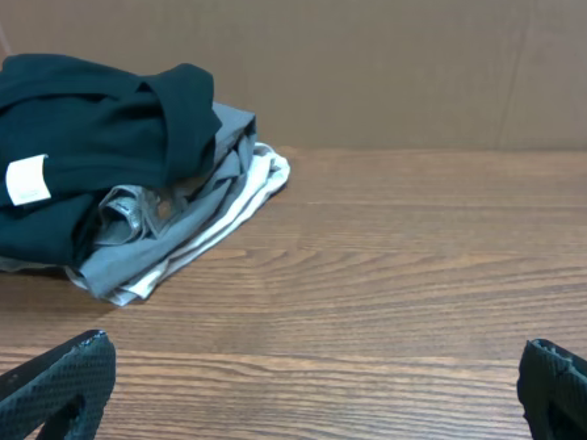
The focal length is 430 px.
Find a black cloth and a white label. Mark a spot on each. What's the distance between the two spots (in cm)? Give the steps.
Black cloth: at (121, 126), depth ≈ 33.3 cm
White label: at (24, 172), depth ≈ 30.2 cm
Gap in the image plane ≈ 6.8 cm
Depth gap = 33.3 − 30.2 = 3.1 cm
Total distance = √(gap in the image plane² + depth gap²) = √(6.8² + 3.1²) = 7.5 cm
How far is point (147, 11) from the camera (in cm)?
52.4
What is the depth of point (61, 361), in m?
0.077
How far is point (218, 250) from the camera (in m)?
0.406
